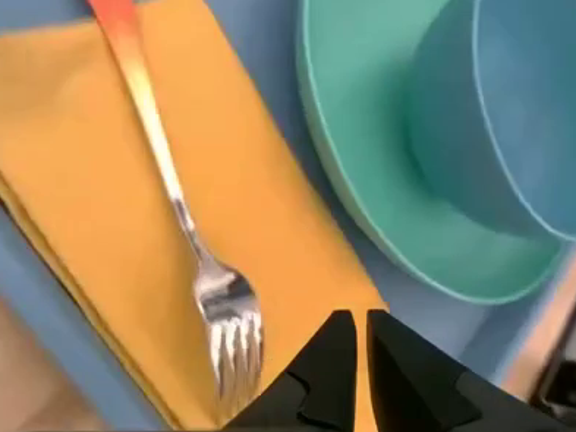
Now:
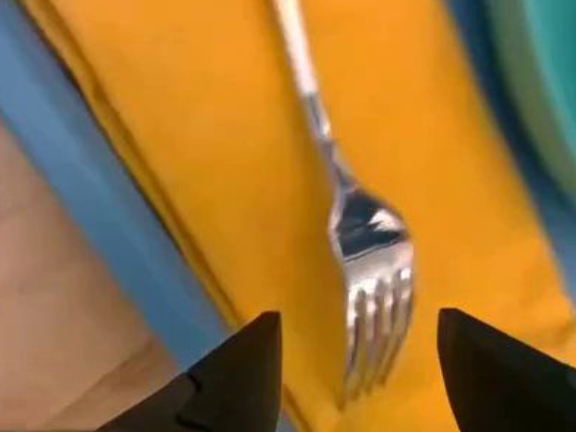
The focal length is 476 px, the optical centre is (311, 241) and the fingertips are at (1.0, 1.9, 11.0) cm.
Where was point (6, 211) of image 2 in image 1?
out of view
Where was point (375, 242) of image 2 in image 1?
[228, 297]
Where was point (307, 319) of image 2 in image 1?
[184, 361]
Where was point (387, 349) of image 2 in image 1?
[248, 380]
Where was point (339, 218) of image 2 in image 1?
[200, 288]
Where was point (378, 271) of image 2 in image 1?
[231, 322]
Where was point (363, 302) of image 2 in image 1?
[224, 345]
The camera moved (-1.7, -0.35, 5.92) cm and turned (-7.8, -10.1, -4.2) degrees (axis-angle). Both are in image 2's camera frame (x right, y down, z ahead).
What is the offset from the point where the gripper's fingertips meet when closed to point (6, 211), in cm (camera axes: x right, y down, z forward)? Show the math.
Match in image 1: out of view, so can't triangulate
Depth by eye ≈ 10.9 cm
Right of the camera = (x − centre x) × depth ÷ focal length = (6 − 311) × 10.9 ÷ 476 = -7.0 cm
Down from the camera = (y − centre y) × depth ÷ focal length = (211 − 241) × 10.9 ÷ 476 = -0.7 cm
From the fingertips = (right, down, depth) − fingertips = (-7.0, -0.7, 10.9) − (1.0, 1.9, 11.0) = (-8.0, -2.6, -0.1) cm
Is that point where the fingertips would close? no
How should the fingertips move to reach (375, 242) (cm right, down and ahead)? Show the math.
Match in image 1: (228, 297)
Lens distortion: small
Without the rotation = (228, 297) rotated by (7.8, 10.1, 4.2) degrees = (312, 228)
Disparity in x = 312 − 375 = -63 px
Pixels from centre = 312 − 311 = 1 px
Depth = (focal length × move right − pixels from centre × move ahead) ÷ disparity = (476 × (-1.7) − 1 × 5.92) ÷ (-63) = (-809.2 − 5.92) ÷ (-63) = -815.12 ÷ (-63) = 12.9 cm
Right of the camera = (x − centre x) × depth ÷ focal length = (375 − 311) × 12.9 ÷ 476 = 1.7 cm
Down from the camera = (y − centre y) × depth ÷ focal length = (242 − 241) × 12.9 ÷ 476 = 0.0 cm
From the fingertips = (right, down, depth) − fingertips = (1.7, 0.0, 12.9) − (1.0, 1.9, 11.0) = (0.7, -1.9, 1.9) cm
Is that point where the fingertips would close? no
